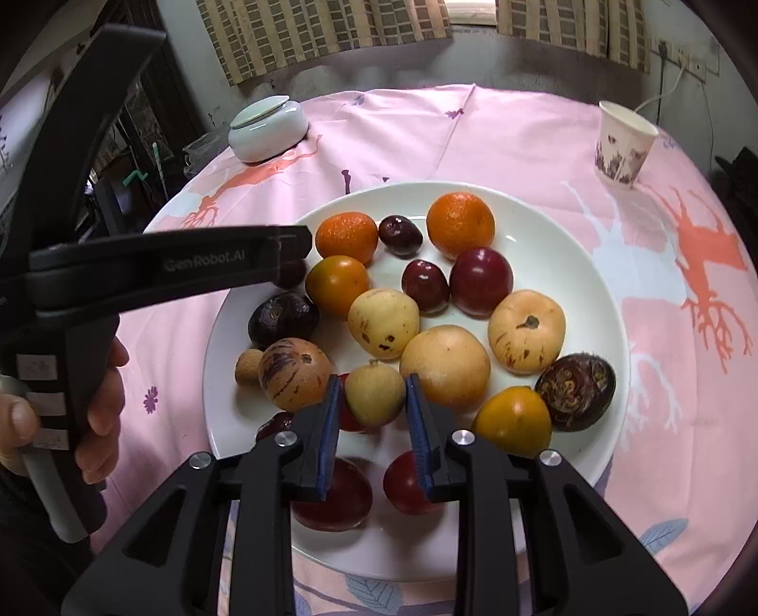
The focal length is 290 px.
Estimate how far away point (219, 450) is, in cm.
13.2
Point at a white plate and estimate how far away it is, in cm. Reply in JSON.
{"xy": [592, 294], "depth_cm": 13.9}
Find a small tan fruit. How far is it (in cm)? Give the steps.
Position in the image: (374, 392)
Edges: (361, 366), (391, 421)
Apparent span = sqrt((391 - 361)**2 + (421 - 366)**2) = 63 px
Actual span ~ 2.6 cm
Distance = focal length * actual span / apparent span = 290 * 2.6 / 63 = 12.0 cm
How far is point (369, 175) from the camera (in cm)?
28.8
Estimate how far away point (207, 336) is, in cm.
22.3
